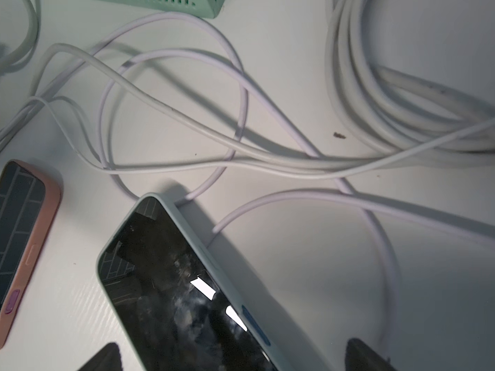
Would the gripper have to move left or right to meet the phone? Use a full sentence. To bring the tool in line with the phone, nudge it left.
